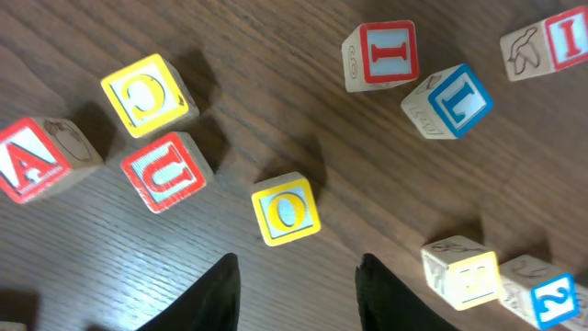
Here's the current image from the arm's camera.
Turn the image a quarter turn anticlockwise: which of the wooden block located at (145,90) or the yellow cube located at (285,206) is then nearer the left-hand edge?
Answer:
The wooden block
Drawing a vertical divider line midway between the wooden block located at (145,90) and the yellow cube located at (285,206), which side of it is the yellow cube located at (285,206) on, right or left?
Answer:
Right
After rotating this photo by 180 degrees, is the wooden block located at (145,90) to the right or left of the yellow cube located at (285,206)?
Answer:
Right
